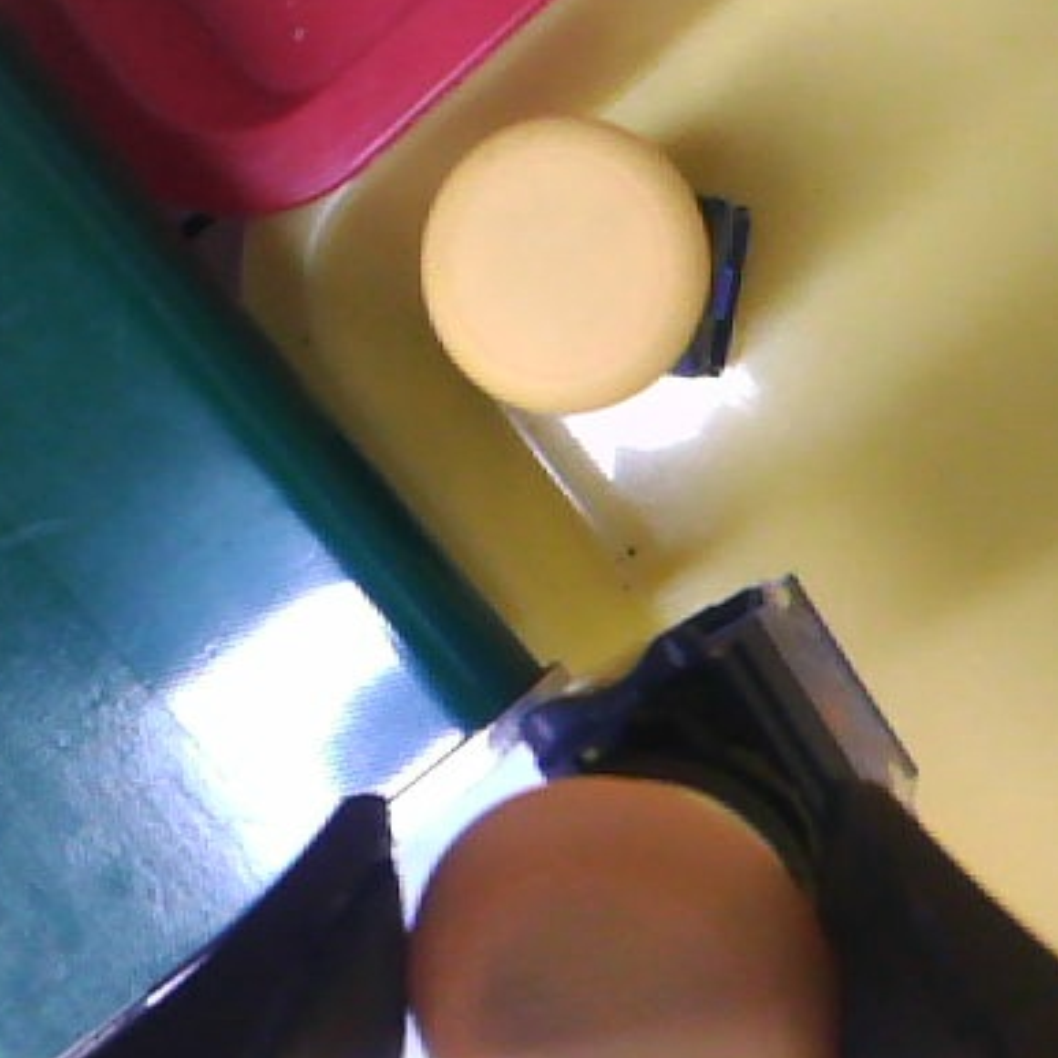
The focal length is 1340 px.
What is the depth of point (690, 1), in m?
0.24
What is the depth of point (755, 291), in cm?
25.0
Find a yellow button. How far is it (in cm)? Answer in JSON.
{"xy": [564, 247], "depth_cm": 17.8}
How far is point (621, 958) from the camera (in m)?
0.10
